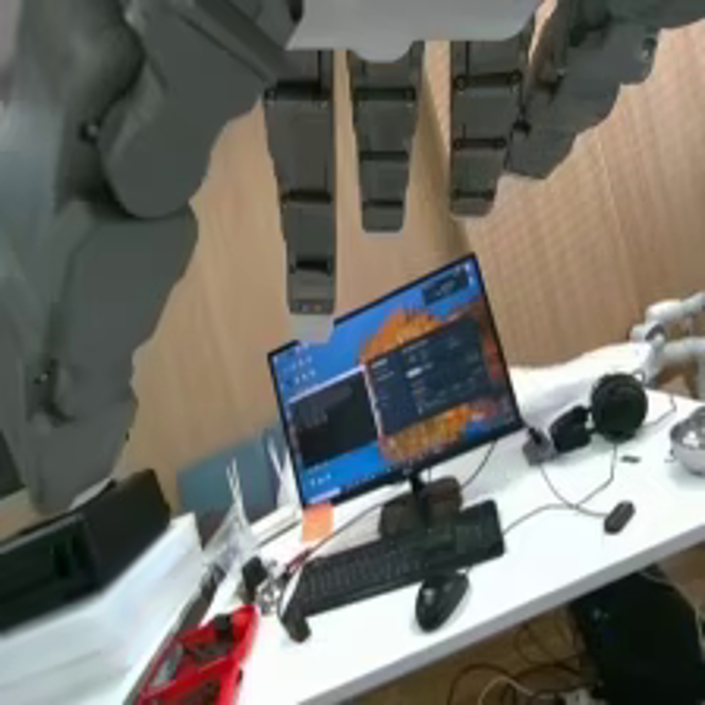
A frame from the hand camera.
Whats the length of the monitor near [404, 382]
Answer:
0.537 m
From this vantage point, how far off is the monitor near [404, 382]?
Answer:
1.033 m
